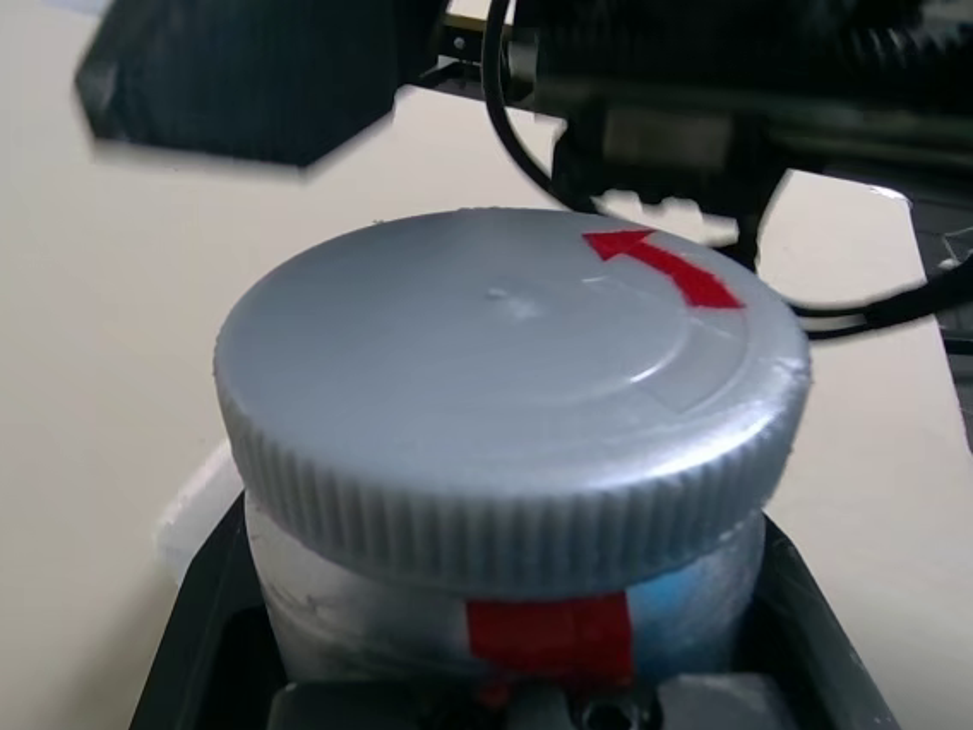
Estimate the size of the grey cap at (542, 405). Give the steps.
Actual span ≈ 5.4 cm
Endpoints: (218, 394), (801, 414)
Span in pixels = sqrt((801 - 218)^2 + (414 - 394)^2) = 583 px
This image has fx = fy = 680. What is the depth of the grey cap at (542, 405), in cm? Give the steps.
Depth = focal length * actual span / span in pixels = 680 * 5.4 / 583 = 6.3 cm
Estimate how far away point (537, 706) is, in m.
0.058
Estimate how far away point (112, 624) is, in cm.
19.1
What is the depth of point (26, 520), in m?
0.214
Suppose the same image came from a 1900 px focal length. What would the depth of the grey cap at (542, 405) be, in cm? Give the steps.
Depth = focal length * actual span / span in pixels = 1900 * 5.4 / 583 = 17.6 cm
